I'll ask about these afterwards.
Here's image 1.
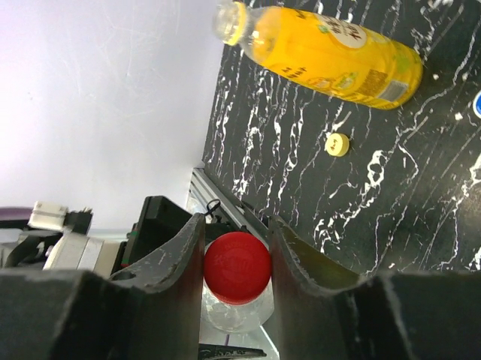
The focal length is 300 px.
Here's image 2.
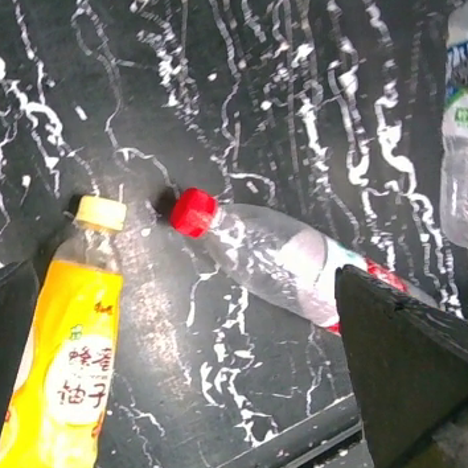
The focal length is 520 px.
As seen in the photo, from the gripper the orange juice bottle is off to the left.
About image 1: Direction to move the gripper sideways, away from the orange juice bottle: left.
